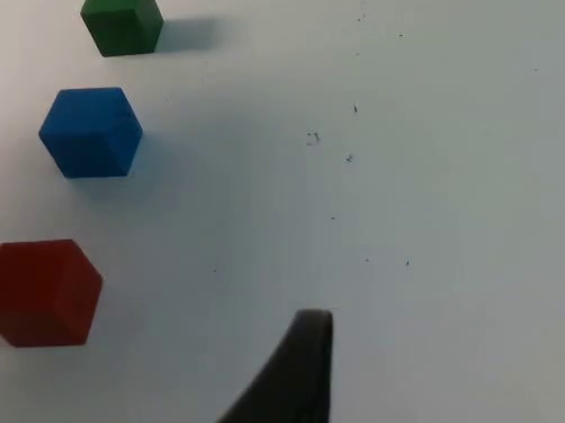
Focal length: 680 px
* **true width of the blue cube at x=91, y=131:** 7.8 centimetres.
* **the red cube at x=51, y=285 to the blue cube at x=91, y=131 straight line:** 13.1 centimetres.
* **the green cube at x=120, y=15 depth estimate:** 60.5 centimetres.
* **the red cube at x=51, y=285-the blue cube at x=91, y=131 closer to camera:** The red cube.
